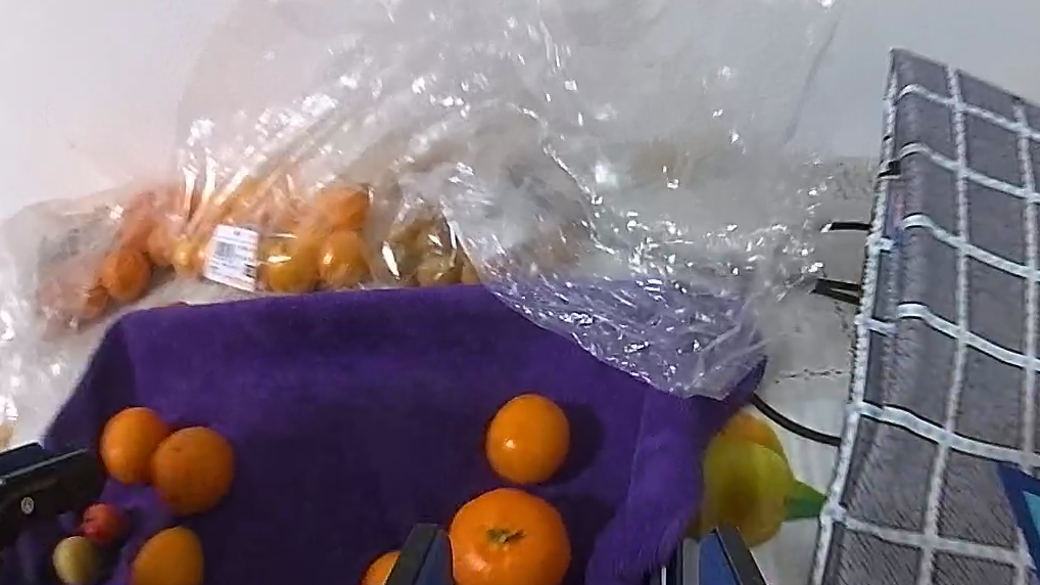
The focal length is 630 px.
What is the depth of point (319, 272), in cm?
34.4
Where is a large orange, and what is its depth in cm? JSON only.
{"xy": [508, 540], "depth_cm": 20.0}
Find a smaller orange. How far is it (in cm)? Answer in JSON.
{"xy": [524, 443], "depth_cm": 23.9}
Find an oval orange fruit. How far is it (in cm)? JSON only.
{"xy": [133, 434], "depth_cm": 26.0}
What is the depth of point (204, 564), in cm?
24.1
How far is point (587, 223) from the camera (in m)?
0.276
